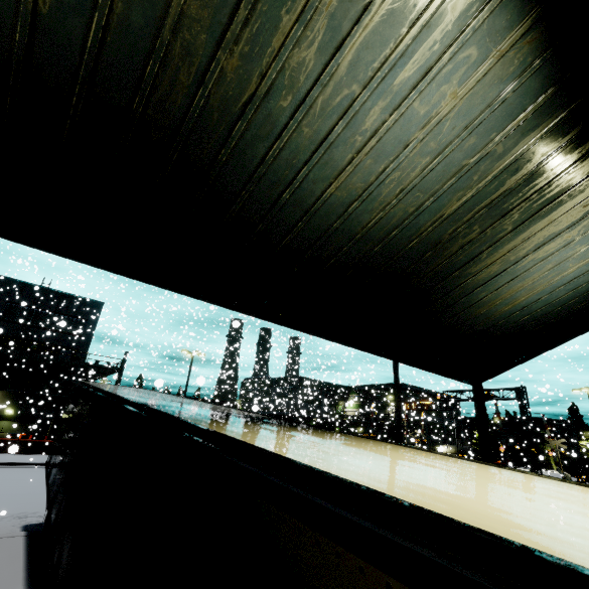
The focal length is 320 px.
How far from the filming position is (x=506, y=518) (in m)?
1.25

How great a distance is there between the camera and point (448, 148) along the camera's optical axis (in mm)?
4243

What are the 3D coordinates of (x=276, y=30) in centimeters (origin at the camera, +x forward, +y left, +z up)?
(304, 17, 248)

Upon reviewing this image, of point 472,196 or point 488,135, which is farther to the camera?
point 472,196

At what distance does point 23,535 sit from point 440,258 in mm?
12717

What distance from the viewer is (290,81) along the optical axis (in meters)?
3.37

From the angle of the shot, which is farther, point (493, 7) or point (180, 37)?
point (493, 7)

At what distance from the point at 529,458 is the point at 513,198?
107ft

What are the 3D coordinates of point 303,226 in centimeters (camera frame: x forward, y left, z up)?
(480, -13, 101)

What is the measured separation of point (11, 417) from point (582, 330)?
136ft

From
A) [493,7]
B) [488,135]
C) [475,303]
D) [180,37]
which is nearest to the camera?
[180,37]

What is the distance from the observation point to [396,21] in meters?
3.14

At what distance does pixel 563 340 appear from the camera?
374 inches

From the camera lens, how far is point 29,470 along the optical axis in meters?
19.3

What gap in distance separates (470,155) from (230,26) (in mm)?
3345

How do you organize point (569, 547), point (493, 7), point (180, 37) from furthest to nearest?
point (493, 7) > point (180, 37) > point (569, 547)

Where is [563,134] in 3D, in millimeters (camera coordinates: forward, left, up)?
(4364, -3620, 2150)

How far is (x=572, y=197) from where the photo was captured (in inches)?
207

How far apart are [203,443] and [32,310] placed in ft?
131

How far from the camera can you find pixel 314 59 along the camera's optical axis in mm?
3264

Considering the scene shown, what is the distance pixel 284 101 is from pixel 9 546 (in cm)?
1189

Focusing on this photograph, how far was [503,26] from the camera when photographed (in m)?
3.32

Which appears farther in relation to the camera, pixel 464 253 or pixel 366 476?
pixel 464 253
